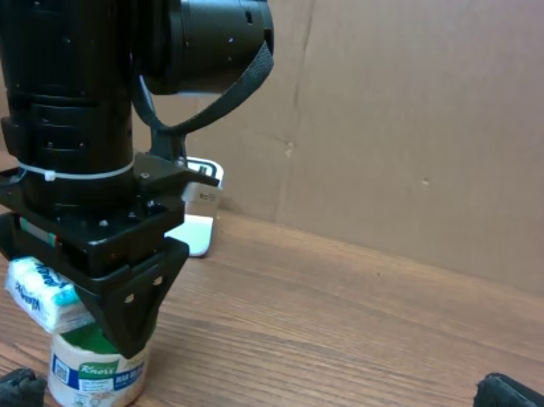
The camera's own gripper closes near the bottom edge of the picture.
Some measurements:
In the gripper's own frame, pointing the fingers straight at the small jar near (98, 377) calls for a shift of 11 cm to the left and 12 cm down.
